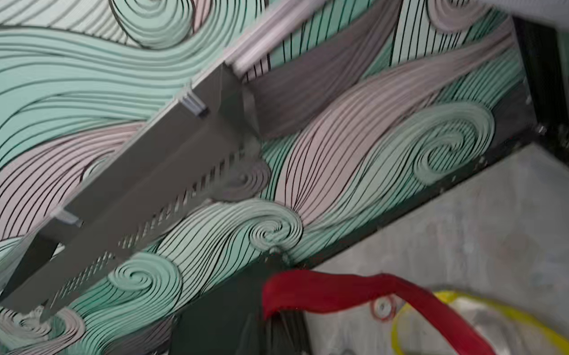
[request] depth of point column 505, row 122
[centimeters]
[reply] Roughly 51.4 cm.
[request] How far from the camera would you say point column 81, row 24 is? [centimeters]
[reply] 32.6 cm or so.
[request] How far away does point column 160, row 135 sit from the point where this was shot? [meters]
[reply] That's 0.393 m.
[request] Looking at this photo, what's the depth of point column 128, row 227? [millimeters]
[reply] I'd say 317 mm.
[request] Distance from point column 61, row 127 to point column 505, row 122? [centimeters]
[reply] Looks like 67.6 cm.
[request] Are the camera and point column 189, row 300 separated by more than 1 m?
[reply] nope
